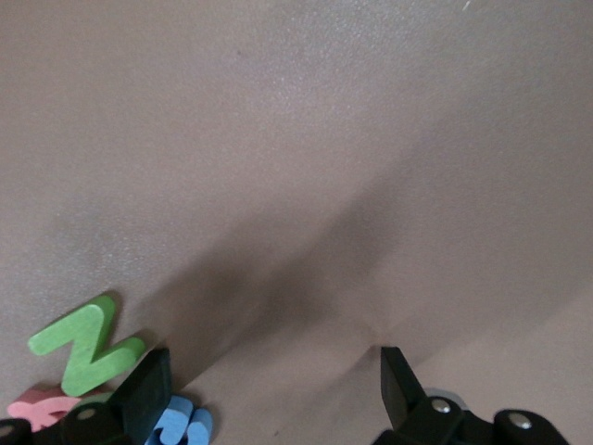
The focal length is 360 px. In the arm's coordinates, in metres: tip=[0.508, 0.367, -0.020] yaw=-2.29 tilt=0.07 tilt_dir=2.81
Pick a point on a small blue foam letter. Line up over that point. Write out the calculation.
Small blue foam letter: pixel (181, 425)
Where the gripper would land: (275, 354)
Gap right in the image ~ -0.038 m
Gap up in the image ~ -0.016 m
Image right, in the arm's axes = (cos(yaw), sin(yaw)) = (cos(-2.29), sin(-2.29)) = (-0.659, -0.752)
Image up, in the arm's axes = (-sin(yaw), cos(yaw)) = (0.752, -0.659)
Move = gap right * image right + gap up * image up = -0.038 * (-0.659, -0.752) + (-0.016) * (0.752, -0.659) = (0.013, 0.039) m
Target = tip + move = (0.508, 0.367) + (0.013, 0.039) = (0.521, 0.406) m
Length of the move = sqrt(0.013**2 + 0.039**2) = 0.041 m
Lined up before moving (within 0.02 m)? 0.041 >= 0.02, so no
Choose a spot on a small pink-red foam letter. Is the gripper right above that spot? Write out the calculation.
Small pink-red foam letter: pixel (37, 408)
Where the gripper would land: (275, 354)
Gap right in the image ~ -0.093 m
Gap up in the image ~ -0.007 m
Image right, in the arm's axes = (cos(yaw), sin(yaw)) = (cos(-2.29), sin(-2.29)) = (-0.659, -0.752)
Image up, in the arm's axes = (-sin(yaw), cos(yaw)) = (0.752, -0.659)
Move = gap right * image right + gap up * image up = -0.093 * (-0.659, -0.752) + (-0.007) * (0.752, -0.659) = (0.056, 0.075) m
Target = tip + move = (0.508, 0.367) + (0.056, 0.075) = (0.564, 0.442) m
Length of the move = sqrt(0.056**2 + 0.075**2) = 0.094 m
Lined up (within 0.02 m)? 0.094 >= 0.02, so no
